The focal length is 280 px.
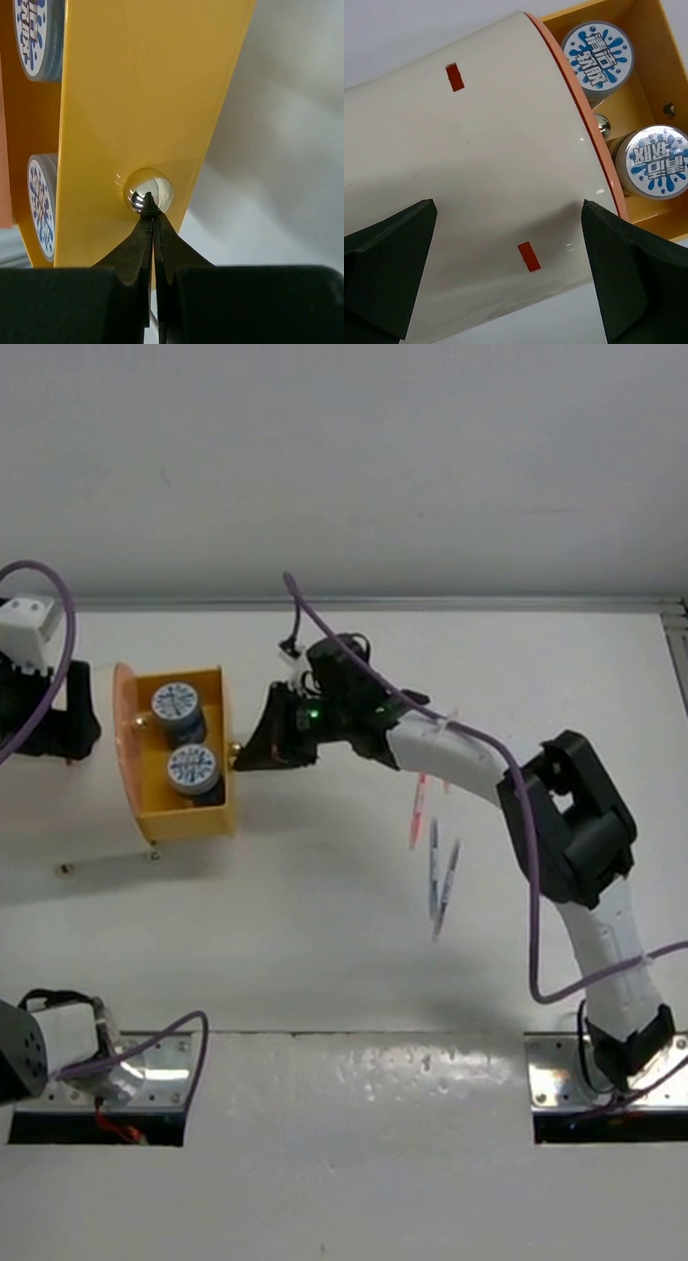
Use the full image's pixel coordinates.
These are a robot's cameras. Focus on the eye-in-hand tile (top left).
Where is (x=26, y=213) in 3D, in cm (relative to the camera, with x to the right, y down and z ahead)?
(-12.9, 3.6, 24.2)

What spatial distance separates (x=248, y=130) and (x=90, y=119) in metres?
0.164

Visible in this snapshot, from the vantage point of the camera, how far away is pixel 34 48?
5.40 inches

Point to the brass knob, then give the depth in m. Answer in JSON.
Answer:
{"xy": [147, 189], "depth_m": 0.127}

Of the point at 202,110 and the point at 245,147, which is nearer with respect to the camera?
the point at 202,110

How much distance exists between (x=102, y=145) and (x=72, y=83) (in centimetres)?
2.8

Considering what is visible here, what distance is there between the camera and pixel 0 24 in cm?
18.9

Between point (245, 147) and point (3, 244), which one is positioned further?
point (3, 244)

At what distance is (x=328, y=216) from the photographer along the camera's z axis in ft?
0.664

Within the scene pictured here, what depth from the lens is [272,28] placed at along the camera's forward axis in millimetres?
214

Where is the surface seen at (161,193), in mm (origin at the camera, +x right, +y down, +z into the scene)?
(-5, 10, 129)

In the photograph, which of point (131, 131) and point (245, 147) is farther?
point (245, 147)

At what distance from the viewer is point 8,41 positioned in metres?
0.195

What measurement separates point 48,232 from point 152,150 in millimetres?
76

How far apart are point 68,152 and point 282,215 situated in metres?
0.180

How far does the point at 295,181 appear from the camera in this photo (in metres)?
0.218

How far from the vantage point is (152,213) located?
5.06 inches

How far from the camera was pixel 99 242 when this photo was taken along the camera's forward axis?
0.143m
